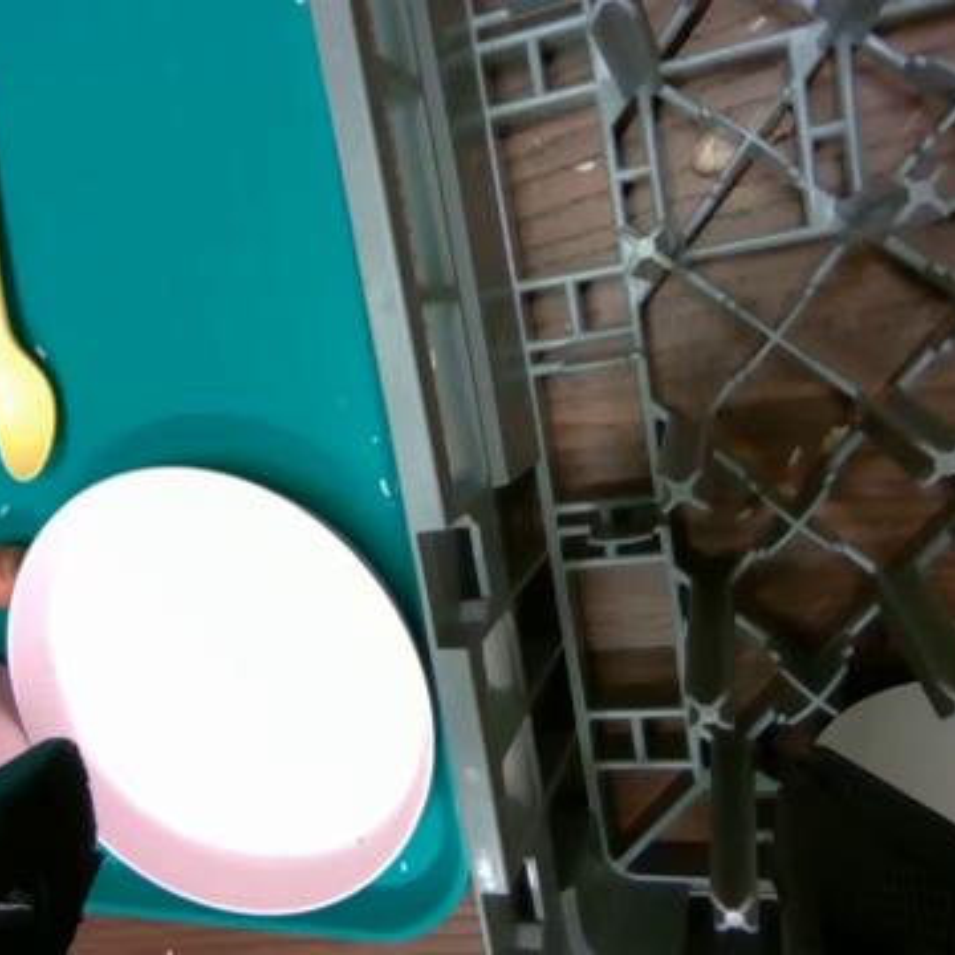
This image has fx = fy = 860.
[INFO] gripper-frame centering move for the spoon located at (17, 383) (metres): left: 0.16 and down: 0.04
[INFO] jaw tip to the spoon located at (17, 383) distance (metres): 0.30
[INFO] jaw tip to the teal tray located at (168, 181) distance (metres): 0.28
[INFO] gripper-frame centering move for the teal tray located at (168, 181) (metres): left: 0.10 and up: 0.04
